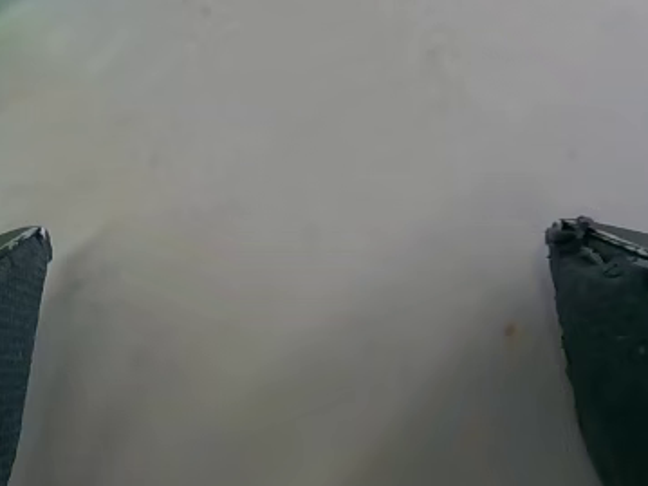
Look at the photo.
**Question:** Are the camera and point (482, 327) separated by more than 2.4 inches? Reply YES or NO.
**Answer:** YES

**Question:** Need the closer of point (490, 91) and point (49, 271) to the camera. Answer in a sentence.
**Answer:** Out of point (490, 91) and point (49, 271), closest to the camera is point (49, 271).

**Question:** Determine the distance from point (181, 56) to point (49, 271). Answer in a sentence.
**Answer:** The vector from point (181, 56) to point (49, 271) has a length of 2.1 inches.

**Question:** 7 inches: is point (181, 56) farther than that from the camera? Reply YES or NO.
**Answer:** NO

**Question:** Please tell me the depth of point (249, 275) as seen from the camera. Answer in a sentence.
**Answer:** In camera coordinates, point (249, 275) has a depth of 4.3 inches.

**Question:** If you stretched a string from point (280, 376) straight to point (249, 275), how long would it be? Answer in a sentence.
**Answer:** The vector from point (280, 376) to point (249, 275) has a length of 0.7 inches.

